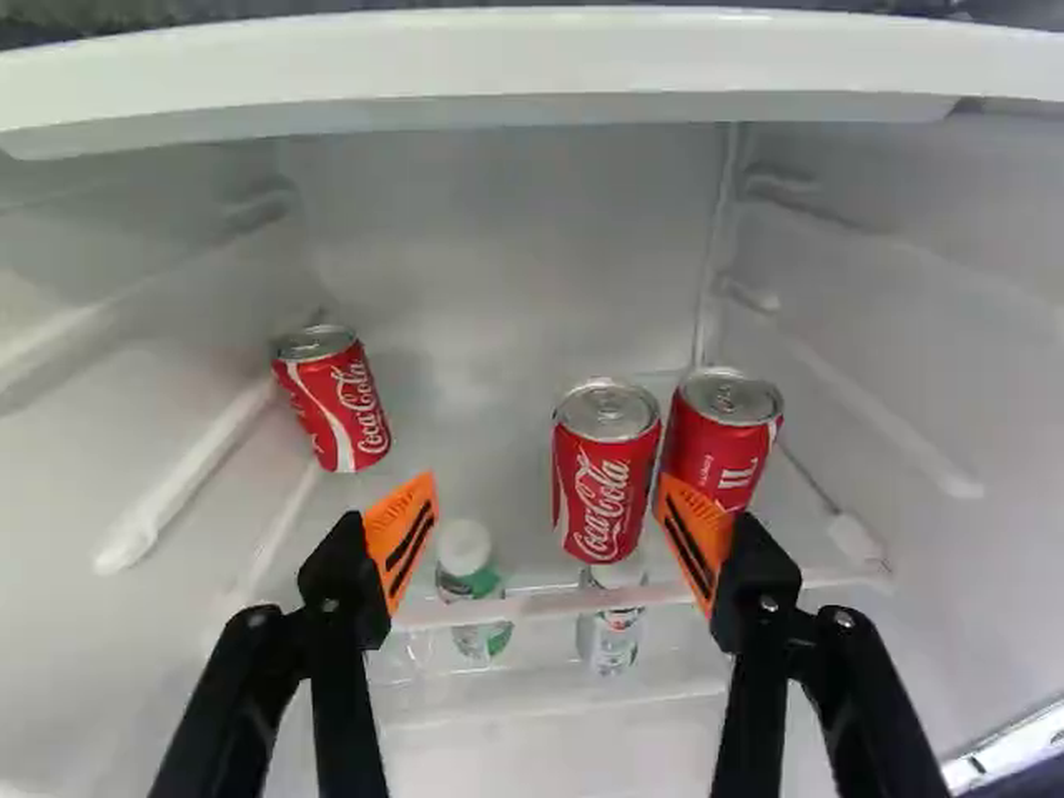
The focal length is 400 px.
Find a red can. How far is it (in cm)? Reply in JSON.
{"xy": [602, 474], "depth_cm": 19.9}
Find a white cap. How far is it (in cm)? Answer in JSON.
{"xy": [463, 546], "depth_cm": 30.4}
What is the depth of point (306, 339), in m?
0.28
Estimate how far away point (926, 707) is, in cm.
21.9
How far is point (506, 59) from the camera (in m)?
0.09
